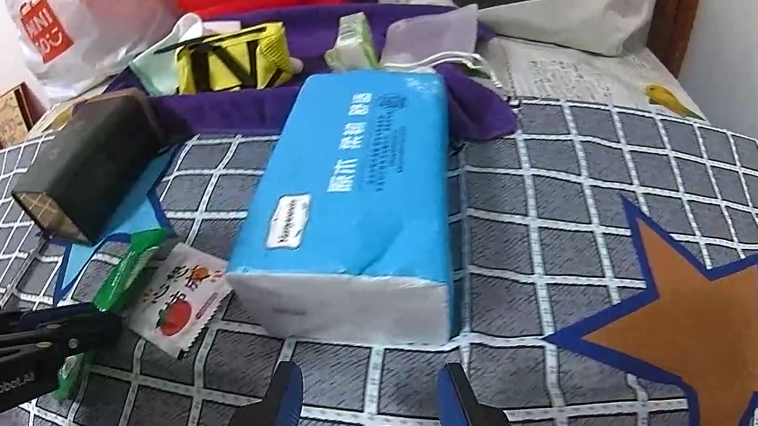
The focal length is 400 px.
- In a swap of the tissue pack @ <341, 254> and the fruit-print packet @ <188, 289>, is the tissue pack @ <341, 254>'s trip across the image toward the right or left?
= left
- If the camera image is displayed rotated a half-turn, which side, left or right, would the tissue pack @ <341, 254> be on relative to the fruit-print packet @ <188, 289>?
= left
